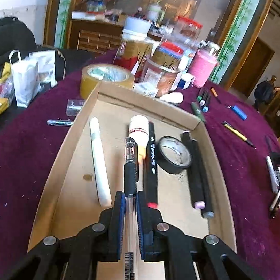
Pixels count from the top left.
How far is it from the shallow cardboard tray at pixel x=69, y=145 over to pixel x=190, y=99? I need it in centimeters. Roughly is fine.
38 centimeters

Pixel x=66, y=155 and pixel x=60, y=112: which is further from the camera?
pixel x=60, y=112

From where this photo was taken, how far away is the shallow cardboard tray at pixel x=69, y=145? I need it in centimeters. Roughly is fine.
16 centimeters

Give the depth of pixel x=11, y=100 relative to the camera. I need it in centimeters. Roughly is fine.
62 centimeters

Taking pixel x=159, y=46 as the closer one, how much farther is pixel x=190, y=99? I need it in centimeters. Roughly is fine.
14 centimeters

Estimate the camera's range to pixel x=262, y=108. I need it in centimeters. Roughly is fine.
266 centimeters

